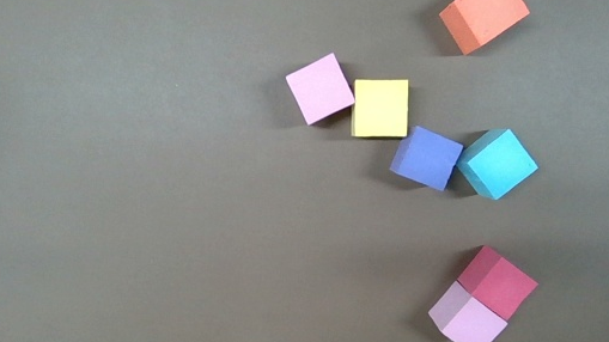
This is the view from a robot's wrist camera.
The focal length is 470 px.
Prompt: Which way would a fan aimed from the pale pink block at pixel 320,87 at the purple block at pixel 426,157 push the air, left or right as seen by the camera?
Response: right

Prompt: A box must be placed so both the pale pink block at pixel 320,87 and the purple block at pixel 426,157 are to its right in the image. Which one should it sit just beside, the purple block at pixel 426,157 or the pale pink block at pixel 320,87?
Response: the pale pink block

Prompt: In a top-to-bottom list of what's in the photo, would the pale pink block at pixel 320,87 be placed after the purple block at pixel 426,157?
Response: no

